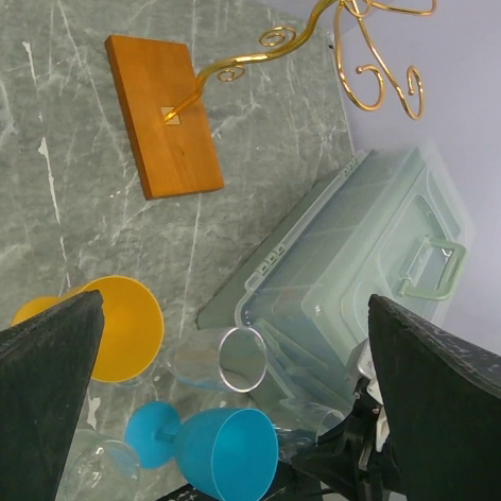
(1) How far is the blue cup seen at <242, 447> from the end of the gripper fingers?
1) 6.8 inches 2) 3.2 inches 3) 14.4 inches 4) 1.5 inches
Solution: 3
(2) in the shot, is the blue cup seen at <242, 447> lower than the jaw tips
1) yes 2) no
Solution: 1
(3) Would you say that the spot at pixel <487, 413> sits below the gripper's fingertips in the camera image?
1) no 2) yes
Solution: 2
